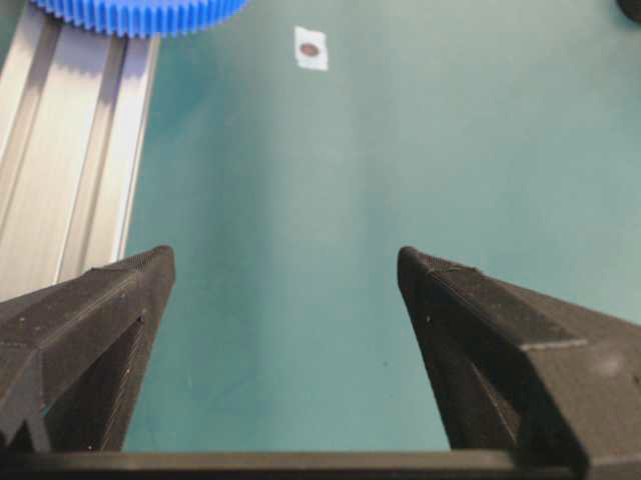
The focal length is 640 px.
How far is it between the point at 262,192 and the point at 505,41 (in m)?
0.208

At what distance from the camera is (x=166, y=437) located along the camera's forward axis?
199 mm

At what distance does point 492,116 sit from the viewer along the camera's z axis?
33.4 centimetres

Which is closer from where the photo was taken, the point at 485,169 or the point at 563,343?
the point at 563,343

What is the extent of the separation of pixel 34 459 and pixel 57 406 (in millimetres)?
37

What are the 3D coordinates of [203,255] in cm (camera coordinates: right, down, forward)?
(-3.9, 0.7, 23.9)

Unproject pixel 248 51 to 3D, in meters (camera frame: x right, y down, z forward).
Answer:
(-0.030, -0.091, 0.315)

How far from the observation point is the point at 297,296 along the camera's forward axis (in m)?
0.239

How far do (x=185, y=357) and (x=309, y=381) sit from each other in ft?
0.142

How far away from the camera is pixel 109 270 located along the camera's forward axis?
135 mm

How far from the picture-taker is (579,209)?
306 mm

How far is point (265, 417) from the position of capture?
210 millimetres

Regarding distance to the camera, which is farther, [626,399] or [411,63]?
[411,63]

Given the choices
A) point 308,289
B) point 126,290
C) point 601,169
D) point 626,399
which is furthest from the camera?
point 601,169

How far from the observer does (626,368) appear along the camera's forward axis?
0.093 m

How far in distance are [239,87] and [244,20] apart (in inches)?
2.01

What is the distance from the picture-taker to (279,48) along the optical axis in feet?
1.059

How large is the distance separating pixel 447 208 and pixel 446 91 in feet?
0.274

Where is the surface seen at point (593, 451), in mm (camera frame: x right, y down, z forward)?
(36, 27, 80)

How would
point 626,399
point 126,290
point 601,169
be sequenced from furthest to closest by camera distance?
point 601,169
point 126,290
point 626,399

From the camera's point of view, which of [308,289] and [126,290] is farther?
[308,289]

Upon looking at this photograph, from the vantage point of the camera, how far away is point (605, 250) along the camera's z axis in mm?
294
